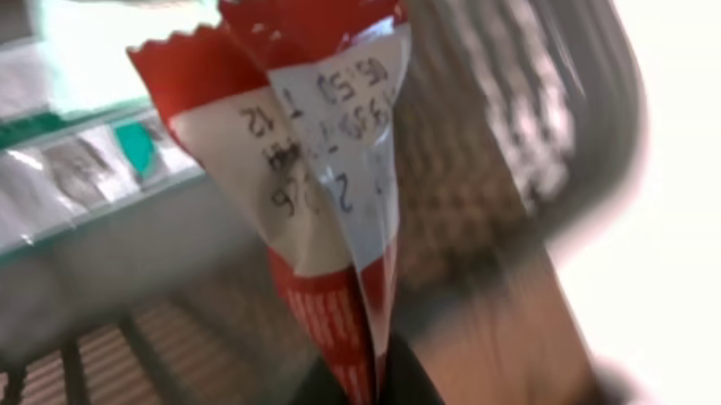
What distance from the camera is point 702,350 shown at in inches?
21.15

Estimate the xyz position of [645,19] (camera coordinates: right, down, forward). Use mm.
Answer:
(244, -156, 428)

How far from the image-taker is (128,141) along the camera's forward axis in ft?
1.229

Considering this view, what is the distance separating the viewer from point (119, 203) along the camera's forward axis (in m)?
0.372

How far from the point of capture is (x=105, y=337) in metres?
0.398

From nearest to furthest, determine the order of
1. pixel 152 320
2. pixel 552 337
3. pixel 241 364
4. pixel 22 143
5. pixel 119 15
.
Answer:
pixel 22 143
pixel 119 15
pixel 152 320
pixel 241 364
pixel 552 337

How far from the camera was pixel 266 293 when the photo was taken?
1.518 ft

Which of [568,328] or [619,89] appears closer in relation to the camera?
[619,89]

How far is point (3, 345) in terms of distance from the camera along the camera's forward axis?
1.138 feet

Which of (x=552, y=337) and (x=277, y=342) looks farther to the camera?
(x=552, y=337)

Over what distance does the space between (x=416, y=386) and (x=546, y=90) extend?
0.285 metres

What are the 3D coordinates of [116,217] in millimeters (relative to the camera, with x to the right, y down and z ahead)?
(-178, 11, 374)

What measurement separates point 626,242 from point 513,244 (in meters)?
0.122

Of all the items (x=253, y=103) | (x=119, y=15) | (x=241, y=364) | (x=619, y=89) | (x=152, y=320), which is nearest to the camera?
(x=253, y=103)

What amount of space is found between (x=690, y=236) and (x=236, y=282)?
427 millimetres

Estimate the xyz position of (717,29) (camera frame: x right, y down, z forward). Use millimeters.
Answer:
(280, -136, 393)

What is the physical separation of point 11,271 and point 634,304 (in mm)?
592

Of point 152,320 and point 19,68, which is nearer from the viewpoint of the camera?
point 19,68

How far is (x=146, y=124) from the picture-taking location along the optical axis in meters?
0.382

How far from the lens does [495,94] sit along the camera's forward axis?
0.352 m

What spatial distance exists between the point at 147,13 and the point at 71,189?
145 millimetres

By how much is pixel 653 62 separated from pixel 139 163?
17.08 inches

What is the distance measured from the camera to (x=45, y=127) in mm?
349
